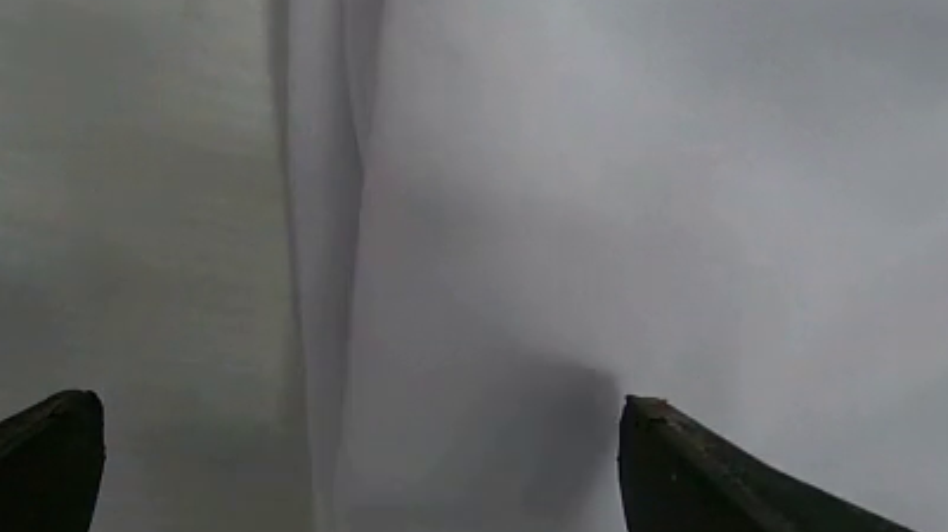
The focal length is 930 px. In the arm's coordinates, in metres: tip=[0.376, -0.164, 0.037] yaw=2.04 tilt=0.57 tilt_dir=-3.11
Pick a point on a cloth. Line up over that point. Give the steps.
Cloth: at (724, 65)
Where the gripper would land: (326, 358)
Error right in the picture ≈ 0.070 m
Error up in the picture ≈ 0.051 m
Picture right, in the arm's axes = (cos(yaw), sin(yaw)) = (cos(2.04), sin(2.04)) = (-0.452, 0.892)
Picture up, in the arm's axes = (-sin(yaw), cos(yaw)) = (-0.892, -0.452)
Move = error right × picture right + error up × picture up = 0.070 × (-0.452, 0.892) + 0.051 × (-0.892, -0.452) = (-0.077, 0.039) m
New position = tip + move = (0.376, -0.164) + (-0.077, 0.039) = (0.299, -0.125) m
Distance to move = √((-0.077)² + 0.039²) = 0.086 m
Lined up already (within 0.02 m)? 0.086 ≥ 0.02, so no
